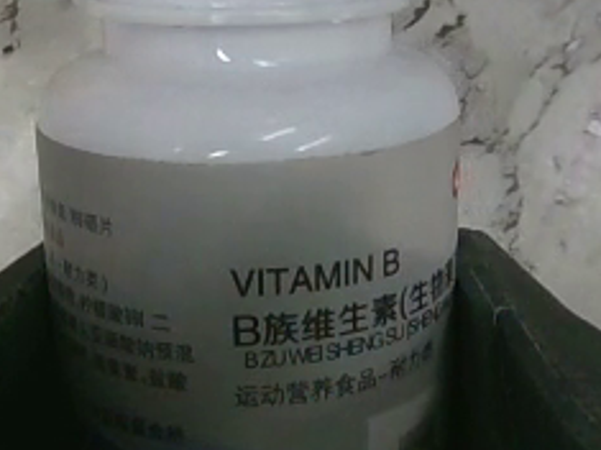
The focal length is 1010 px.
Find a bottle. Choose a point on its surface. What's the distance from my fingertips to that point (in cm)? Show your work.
Where the fingertips would meet: at (265, 253), depth ≈ 14.9 cm
Bottle: at (249, 154), depth ≈ 9.9 cm
Forward = object depth - fingertip depth = 9.9 - 14.9 = -5.0 cm
Right of the fingertips ≈ 0.1 cm
Down from the fingertips ≈ -1.6 cm
Total distance = √(forward² + right² + down²) = √((-5.0)² + 0.1² + (-1.6)²) = 5.3 cm
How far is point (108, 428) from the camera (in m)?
0.110
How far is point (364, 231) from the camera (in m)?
0.104
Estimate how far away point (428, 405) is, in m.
0.116
